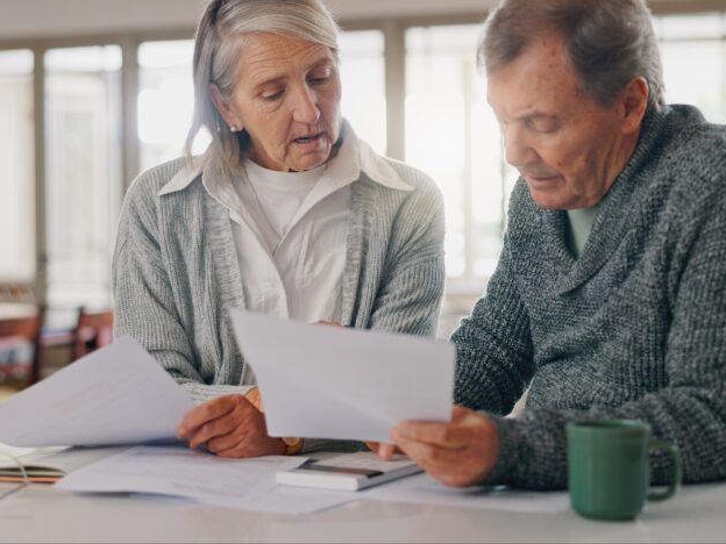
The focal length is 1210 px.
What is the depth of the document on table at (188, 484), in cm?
145.6
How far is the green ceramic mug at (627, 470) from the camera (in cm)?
122.9
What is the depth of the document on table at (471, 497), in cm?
136.4
